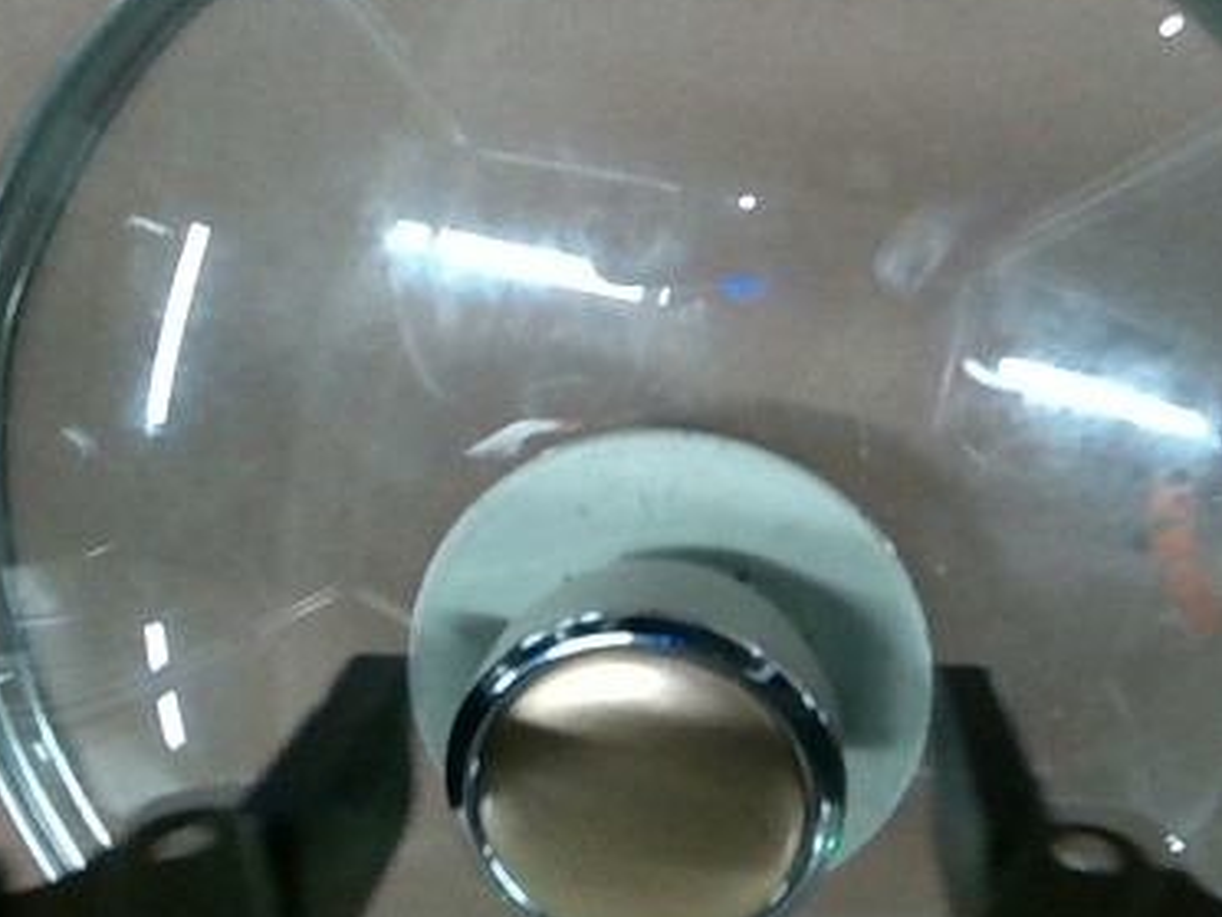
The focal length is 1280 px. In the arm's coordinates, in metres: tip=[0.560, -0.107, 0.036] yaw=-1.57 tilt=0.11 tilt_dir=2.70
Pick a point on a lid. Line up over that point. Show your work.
Lid: pixel (734, 218)
Where the gripper would land: (669, 762)
Error right in the picture: about 0.007 m
Error up in the picture: about 0.065 m
Picture right, in the arm's axes = (cos(yaw), sin(yaw)) = (cos(-1.57), sin(-1.57)) = (0.001, -1.000)
Picture up, in the arm's axes = (-sin(yaw), cos(yaw)) = (1.000, 0.001)
Move = error right * picture right + error up * picture up = 0.007 * (0.001, -1.000) + 0.065 * (1.000, 0.001) = (0.065, -0.007) m
Target = tip + move = (0.560, -0.107) + (0.065, -0.007) = (0.625, -0.114) m
Length of the move = sqrt(0.065^2 + (-0.007)^2) = 0.065 m
Lined up to begin with (within 0.02 m)? 0.065 >= 0.02, so no
